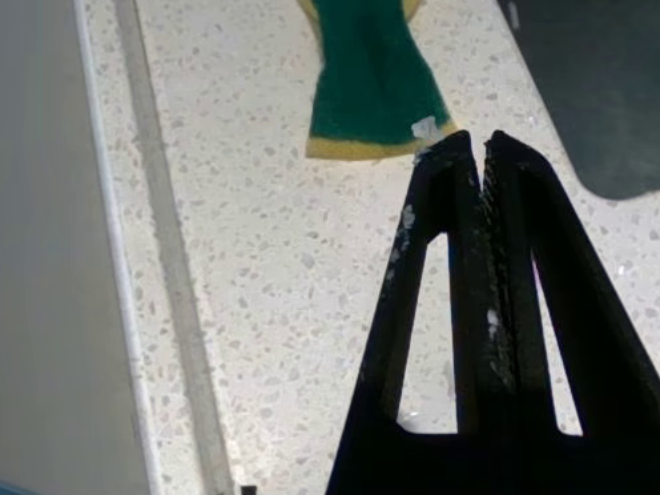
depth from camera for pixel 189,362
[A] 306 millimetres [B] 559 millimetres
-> A
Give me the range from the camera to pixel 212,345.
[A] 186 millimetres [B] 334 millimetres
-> B
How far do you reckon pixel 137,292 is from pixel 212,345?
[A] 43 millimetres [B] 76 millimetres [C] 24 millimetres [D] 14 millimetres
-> A
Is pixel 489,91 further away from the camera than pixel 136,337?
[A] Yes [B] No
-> A
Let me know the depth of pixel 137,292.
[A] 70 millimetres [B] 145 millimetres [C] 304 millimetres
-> C
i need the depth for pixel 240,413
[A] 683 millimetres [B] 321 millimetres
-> B
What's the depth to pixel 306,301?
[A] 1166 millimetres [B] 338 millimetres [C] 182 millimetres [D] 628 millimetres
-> B
